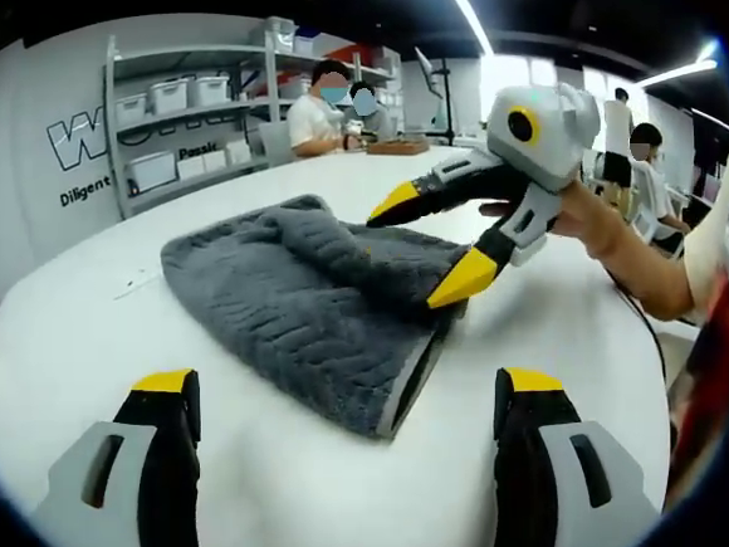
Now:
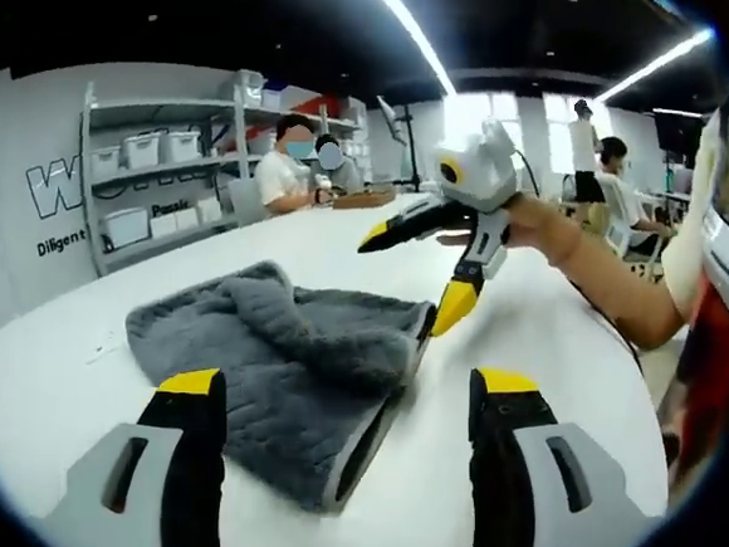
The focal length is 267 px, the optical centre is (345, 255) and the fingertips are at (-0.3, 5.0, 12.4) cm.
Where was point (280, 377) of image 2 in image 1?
[334, 301]
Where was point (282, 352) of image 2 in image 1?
[332, 278]
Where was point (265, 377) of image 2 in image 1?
[319, 300]
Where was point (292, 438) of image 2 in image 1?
[347, 361]
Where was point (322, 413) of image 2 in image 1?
[378, 336]
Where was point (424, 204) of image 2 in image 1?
[463, 163]
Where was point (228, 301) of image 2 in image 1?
[271, 230]
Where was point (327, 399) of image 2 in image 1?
[383, 323]
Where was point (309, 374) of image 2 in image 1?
[364, 299]
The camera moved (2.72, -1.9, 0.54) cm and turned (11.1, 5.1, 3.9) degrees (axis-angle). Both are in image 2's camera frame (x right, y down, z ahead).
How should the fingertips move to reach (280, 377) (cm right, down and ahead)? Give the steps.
Match in image 1: (334, 301)
Lens distortion: too large to triangulate
Depth ≈ 18.0 cm
Right of the camera ≈ -4.8 cm
Down from the camera ≈ 9.1 cm
Offset = (right, down, depth) - fingertips = (-4.8, 9.1, 18.0) - (-0.3, 5.0, 12.4) = (-4.5, 4.1, 5.6) cm
Would closing now pinch that exact spot? no
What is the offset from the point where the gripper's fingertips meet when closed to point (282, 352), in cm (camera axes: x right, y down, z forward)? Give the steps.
Match in image 1: (332, 278)
Lens distortion: too large to triangulate
Depth ≈ 21.4 cm
Right of the camera ≈ -5.4 cm
Down from the camera ≈ 8.3 cm
Offset = (right, down, depth) - fingertips = (-5.4, 8.3, 21.4) - (-0.3, 5.0, 12.4) = (-5.1, 3.3, 9.0) cm
Would closing now pinch that exact spot? no
